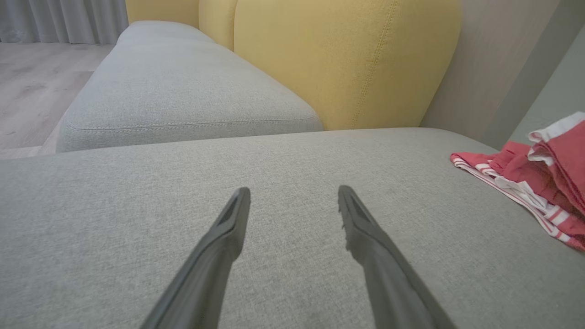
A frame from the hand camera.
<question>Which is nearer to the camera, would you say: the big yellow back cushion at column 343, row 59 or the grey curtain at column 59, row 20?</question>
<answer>the big yellow back cushion</answer>
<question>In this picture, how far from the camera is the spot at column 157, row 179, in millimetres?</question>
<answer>214 mm</answer>
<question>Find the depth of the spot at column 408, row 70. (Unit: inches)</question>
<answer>20.7 in</answer>
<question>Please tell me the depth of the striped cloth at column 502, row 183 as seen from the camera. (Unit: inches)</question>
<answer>11.5 in</answer>
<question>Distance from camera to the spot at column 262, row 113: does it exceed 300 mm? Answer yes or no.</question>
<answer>yes</answer>
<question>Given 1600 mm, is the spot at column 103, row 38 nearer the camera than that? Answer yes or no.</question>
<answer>no</answer>
